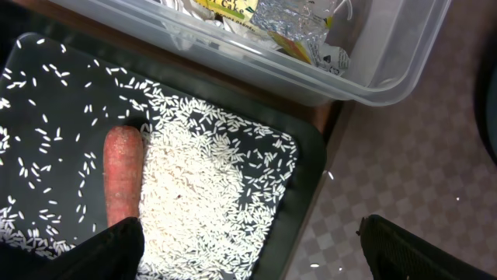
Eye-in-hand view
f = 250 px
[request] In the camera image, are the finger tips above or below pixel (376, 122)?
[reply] Below.
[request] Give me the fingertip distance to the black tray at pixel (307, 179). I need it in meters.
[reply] About 0.125 meters.
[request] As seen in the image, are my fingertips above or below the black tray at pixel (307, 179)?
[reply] Below.
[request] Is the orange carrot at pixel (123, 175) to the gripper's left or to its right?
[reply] Left.
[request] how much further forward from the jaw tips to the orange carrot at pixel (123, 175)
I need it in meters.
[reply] About 0.080 meters.
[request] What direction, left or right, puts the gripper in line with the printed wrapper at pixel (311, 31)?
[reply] Right.
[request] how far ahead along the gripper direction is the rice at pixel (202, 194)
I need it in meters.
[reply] About 0.094 meters.
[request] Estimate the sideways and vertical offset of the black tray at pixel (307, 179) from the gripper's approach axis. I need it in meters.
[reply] Right 0.049 meters, down 0.049 meters.
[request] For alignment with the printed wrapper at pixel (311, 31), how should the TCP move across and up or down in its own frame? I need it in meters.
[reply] Right 0.047 meters, up 0.062 meters.
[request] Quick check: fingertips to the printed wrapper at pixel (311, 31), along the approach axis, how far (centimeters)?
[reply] About 13.7 centimeters.
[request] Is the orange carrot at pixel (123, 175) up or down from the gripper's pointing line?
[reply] Down.
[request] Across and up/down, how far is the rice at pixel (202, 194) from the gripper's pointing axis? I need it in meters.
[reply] Left 0.038 meters, down 0.057 meters.
